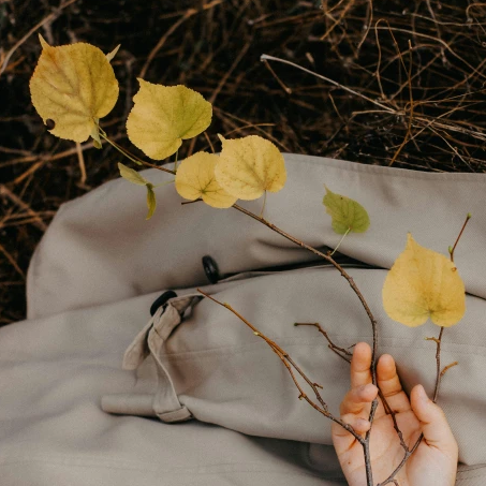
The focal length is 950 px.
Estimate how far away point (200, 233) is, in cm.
119.7
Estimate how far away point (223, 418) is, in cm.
112.0
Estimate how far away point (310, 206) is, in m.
1.12
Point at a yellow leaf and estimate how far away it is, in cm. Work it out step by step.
Position in the image: (73, 89)
Edge pixels: (68, 44), (79, 143)
Size in pixels = sqrt((79 - 68)**2 + (143 - 44)**2) = 100 px
Real size ~ 8.5 cm
Distance from the camera = focal length * real size / size in pixels = 950 * 8.5 / 100 = 80.8 cm
